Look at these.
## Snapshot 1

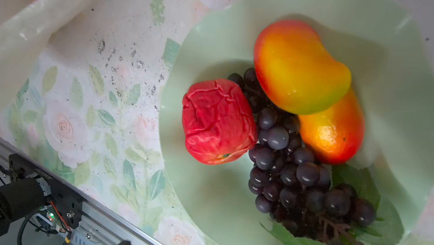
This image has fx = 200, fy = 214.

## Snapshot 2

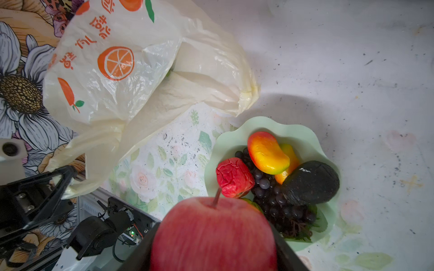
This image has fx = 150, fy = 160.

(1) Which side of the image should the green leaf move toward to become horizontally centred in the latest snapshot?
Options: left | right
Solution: left
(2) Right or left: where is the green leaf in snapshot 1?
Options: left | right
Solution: right
